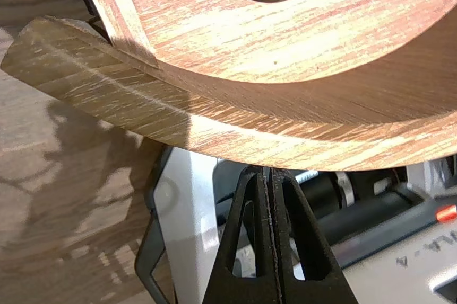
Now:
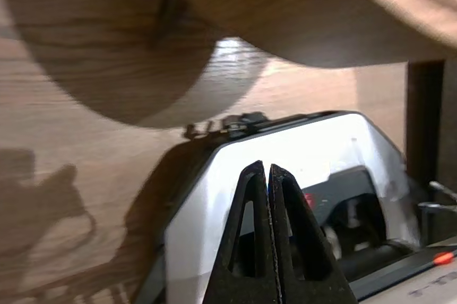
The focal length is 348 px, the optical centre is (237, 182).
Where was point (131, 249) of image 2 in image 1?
[142, 206]
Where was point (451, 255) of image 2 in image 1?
[455, 209]
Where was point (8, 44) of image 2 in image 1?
out of view
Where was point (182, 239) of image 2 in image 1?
[171, 203]
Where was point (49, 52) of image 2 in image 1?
[11, 12]
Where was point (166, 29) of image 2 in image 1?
out of view
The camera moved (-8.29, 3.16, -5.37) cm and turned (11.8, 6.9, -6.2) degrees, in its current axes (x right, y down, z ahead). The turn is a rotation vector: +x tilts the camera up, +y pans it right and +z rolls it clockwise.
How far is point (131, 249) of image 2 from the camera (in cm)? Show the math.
Same point in image 1: (142, 206)
Lens distortion: small
Without the rotation = (142, 206) rotated by (-11.8, -6.9, 6.2) degrees = (85, 269)
Parallax in x = 85 - 131 = -46 px
Pixels from centre = 85 - 237 = -152 px
Depth = (focal length × move right - pixels from centre × move ahead) / parallax = (348 × (-8.29) - (-152) × (-5.37)) / (-46) = (-2884.92 - 816.24) / (-46) = -3701.16 / (-46) = 80.5 cm
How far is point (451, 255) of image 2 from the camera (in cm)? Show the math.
Same point in image 1: (455, 209)
Lens distortion: small
Without the rotation = (455, 209) rotated by (-11.8, -6.9, 6.2) degrees = (401, 300)
Parallax in x = 401 - 451 = -50 px
Pixels from centre = 401 - 237 = 164 px
Depth = (focal length × move right - pixels from centre × move ahead) / parallax = (348 × (-8.29) - 164 × (-5.37)) / (-50) = (-2884.92 - (-880.68)) / (-50) = -2004.24 / (-50) = 40.1 cm
